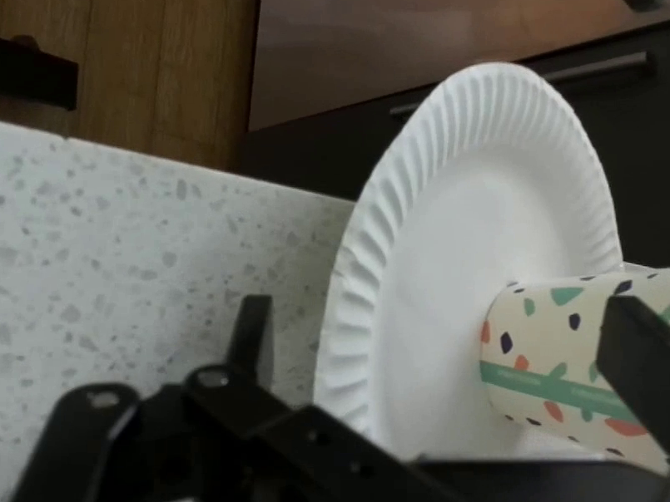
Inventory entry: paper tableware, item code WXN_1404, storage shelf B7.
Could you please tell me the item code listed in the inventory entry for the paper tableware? The item code is WXN_1404.
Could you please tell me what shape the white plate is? The plate is round, with a fluted rim.
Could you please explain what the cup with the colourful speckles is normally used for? It is normally used for holding a drink.
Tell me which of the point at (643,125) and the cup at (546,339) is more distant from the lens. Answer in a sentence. When the point at (643,125) and the cup at (546,339) are compared by camera distance, the farther is the point at (643,125).
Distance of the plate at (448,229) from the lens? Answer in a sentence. The scene depth at the plate at (448,229) is 23.4cm.
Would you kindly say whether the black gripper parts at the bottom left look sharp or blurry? They look somewhat blurry.
